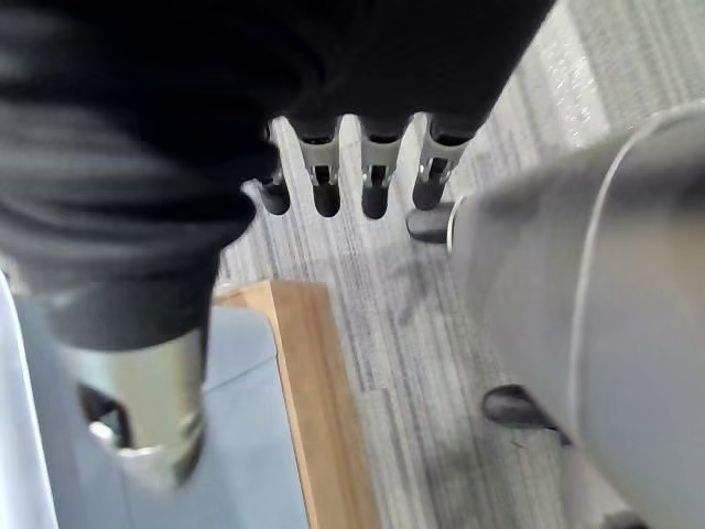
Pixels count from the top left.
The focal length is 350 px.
Need to know how much deeper the surface at (x=514, y=423) is than the surface at (x=560, y=302). Use a full sentence.
The camera's distance to the surface at (x=514, y=423) is greater than its distance to the surface at (x=560, y=302) by 36.9 centimeters.
I want to know how far the surface at (x=691, y=279) is from the camera. Use a full sentence.
The z-distance from the camera to the surface at (x=691, y=279) is 8.9 centimeters.
Please report the distance between the lens and the surface at (x=584, y=89). Use a full sentence.
The range from the camera to the surface at (x=584, y=89) is 56.1 centimeters.
The surface at (x=540, y=231) — depth? Use a full sentence.
Seen from the camera, the surface at (x=540, y=231) lies at a depth of 16.1 centimeters.
The surface at (x=540, y=231) to the surface at (x=691, y=279), how far? Use a full sentence.
Taking depth into account, the surface at (x=540, y=231) and the surface at (x=691, y=279) are 7.6 centimeters apart.
How far from the camera would you say the surface at (x=564, y=106) is? Use a full sentence.
Seen from the camera, the surface at (x=564, y=106) lies at a depth of 56.7 centimeters.
what is distance of the surface at (x=343, y=399) to the camera
Use a full sentence.
The image puts the surface at (x=343, y=399) at a depth of 56.0 centimeters.
How far do you reckon the surface at (x=564, y=106) is from the surface at (x=514, y=423)? Use a full sentence.
The estimated distance from the surface at (x=514, y=423) to the surface at (x=564, y=106) is 51.2 centimeters.
